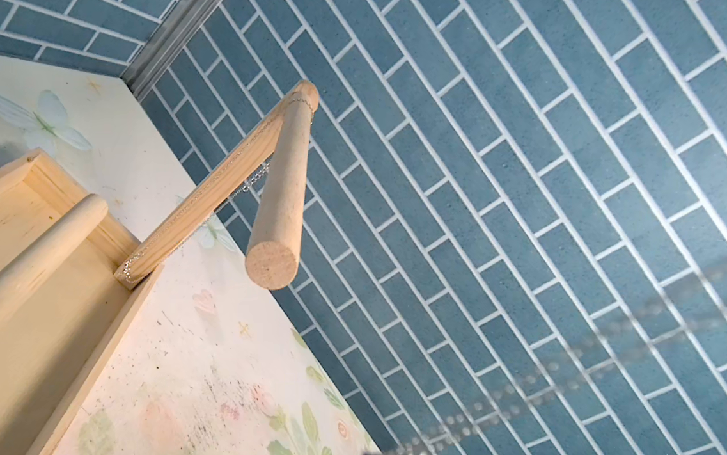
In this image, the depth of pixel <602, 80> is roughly 594 mm.
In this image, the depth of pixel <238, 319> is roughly 529 mm.
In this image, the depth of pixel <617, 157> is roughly 607 mm.
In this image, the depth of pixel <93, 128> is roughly 481 mm.
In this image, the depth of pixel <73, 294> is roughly 332 mm.
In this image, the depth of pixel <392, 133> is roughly 641 mm.
